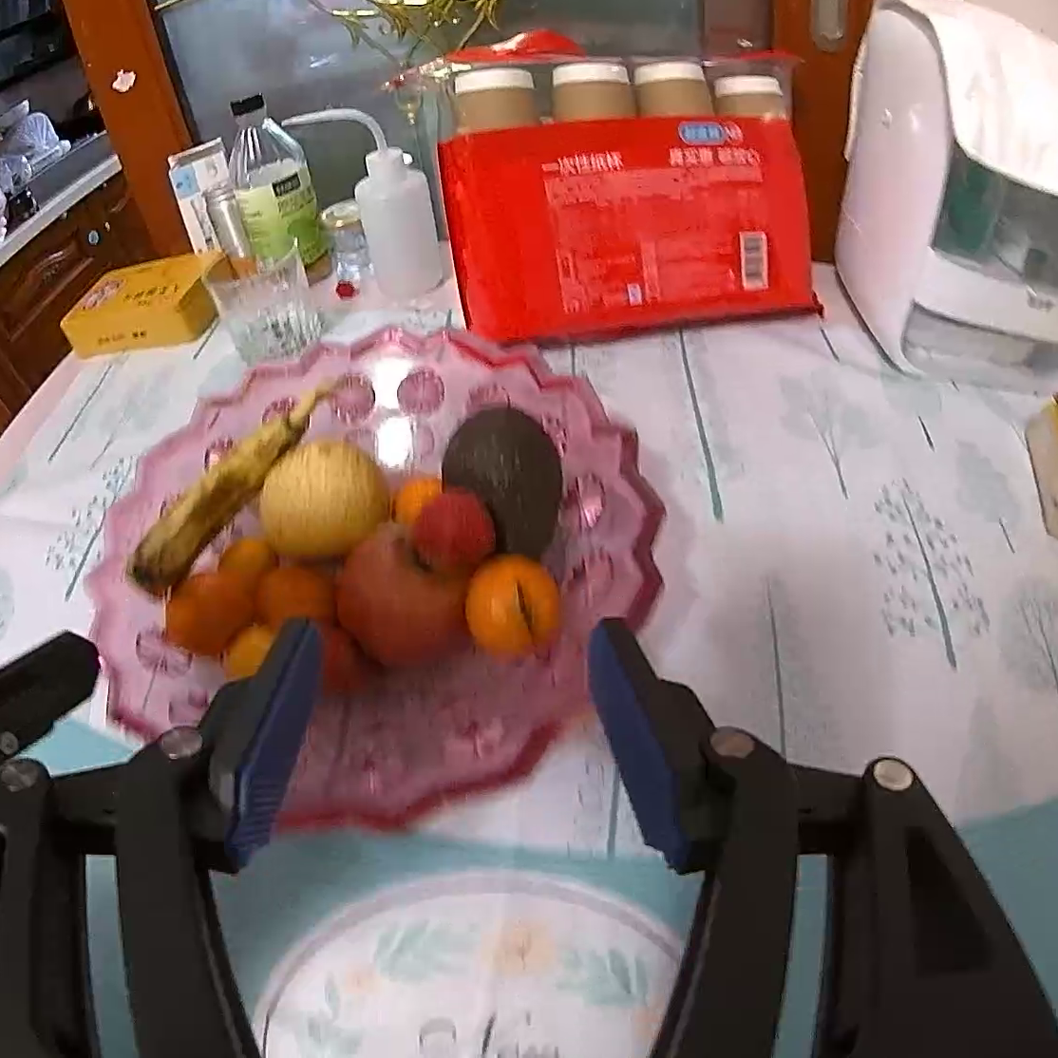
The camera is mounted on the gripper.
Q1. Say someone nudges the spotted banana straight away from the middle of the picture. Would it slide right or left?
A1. left

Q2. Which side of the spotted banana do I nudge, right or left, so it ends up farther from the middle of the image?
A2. right

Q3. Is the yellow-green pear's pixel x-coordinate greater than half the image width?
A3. no

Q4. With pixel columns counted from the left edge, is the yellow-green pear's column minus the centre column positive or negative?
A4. negative

